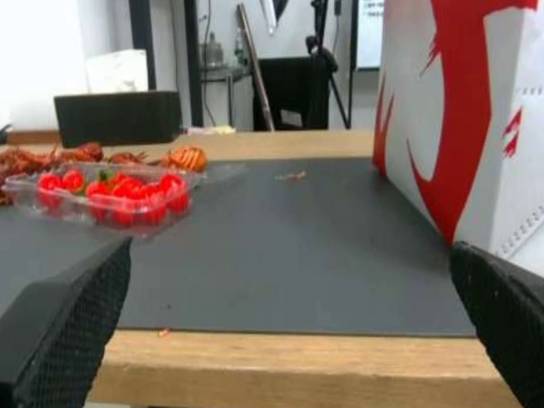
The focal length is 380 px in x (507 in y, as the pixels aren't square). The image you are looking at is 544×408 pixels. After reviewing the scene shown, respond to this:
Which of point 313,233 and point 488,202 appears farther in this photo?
point 313,233

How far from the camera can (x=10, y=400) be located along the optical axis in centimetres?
6.3

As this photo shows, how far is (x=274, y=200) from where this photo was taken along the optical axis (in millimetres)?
428

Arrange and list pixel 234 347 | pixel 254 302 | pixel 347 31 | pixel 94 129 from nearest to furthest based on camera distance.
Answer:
1. pixel 234 347
2. pixel 254 302
3. pixel 94 129
4. pixel 347 31

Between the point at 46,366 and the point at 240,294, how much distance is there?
190mm

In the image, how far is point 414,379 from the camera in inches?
7.31

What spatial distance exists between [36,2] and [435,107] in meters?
0.830

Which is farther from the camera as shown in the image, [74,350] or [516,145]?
[516,145]

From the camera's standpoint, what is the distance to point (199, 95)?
1495mm

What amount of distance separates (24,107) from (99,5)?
0.245 m

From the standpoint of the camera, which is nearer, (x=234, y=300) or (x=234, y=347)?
(x=234, y=347)

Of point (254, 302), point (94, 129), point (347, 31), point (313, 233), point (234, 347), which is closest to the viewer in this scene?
point (234, 347)

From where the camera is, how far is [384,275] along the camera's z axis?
0.272 m

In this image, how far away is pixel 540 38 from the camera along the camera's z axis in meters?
0.224

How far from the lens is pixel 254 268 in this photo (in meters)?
0.290

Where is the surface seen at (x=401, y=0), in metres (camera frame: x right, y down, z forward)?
(0.120, -0.140, 0.366)

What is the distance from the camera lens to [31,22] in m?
0.801

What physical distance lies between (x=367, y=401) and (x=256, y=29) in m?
2.756

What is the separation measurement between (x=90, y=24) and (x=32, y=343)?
36.34 inches

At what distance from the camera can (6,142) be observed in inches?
32.61

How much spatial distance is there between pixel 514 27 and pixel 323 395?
18.9cm

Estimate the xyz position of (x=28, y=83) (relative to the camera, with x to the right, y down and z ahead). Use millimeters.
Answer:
(-535, -199, 827)

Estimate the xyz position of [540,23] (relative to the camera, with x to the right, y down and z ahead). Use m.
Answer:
(0.149, -0.075, 0.222)
